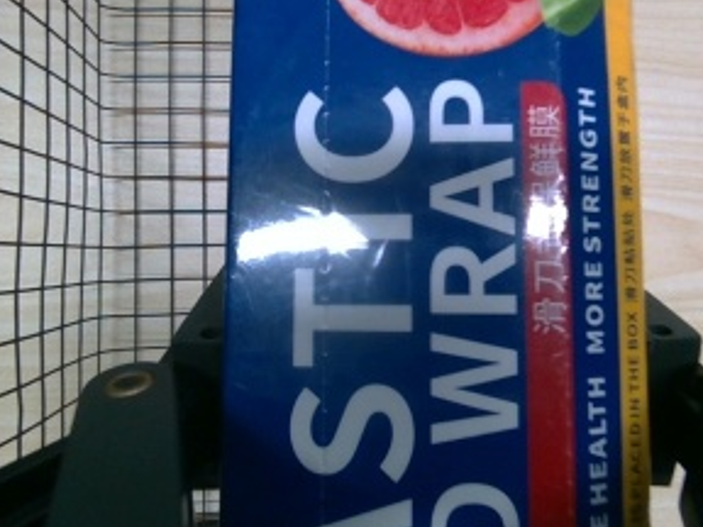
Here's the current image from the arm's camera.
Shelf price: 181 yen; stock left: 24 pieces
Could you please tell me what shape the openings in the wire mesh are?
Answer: Roughly square or rectangular
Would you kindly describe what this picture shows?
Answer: A blue box with large white lettering and a picture of cut citrus fruit is between dark gripper fingers, with a black wire mesh basket on the left and a light wood-grain surface behind.
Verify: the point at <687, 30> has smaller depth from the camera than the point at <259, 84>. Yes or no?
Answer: No
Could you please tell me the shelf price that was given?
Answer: 181 yen
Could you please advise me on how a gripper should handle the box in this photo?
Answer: Hold it gently but firmly by its two long sides so the cardboard isn't crushed.
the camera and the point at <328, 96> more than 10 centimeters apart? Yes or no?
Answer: No
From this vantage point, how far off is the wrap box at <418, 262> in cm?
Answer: ~6.9 centimeters
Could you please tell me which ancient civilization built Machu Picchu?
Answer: The Inca
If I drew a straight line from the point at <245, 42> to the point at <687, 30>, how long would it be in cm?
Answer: ~22.8 centimeters
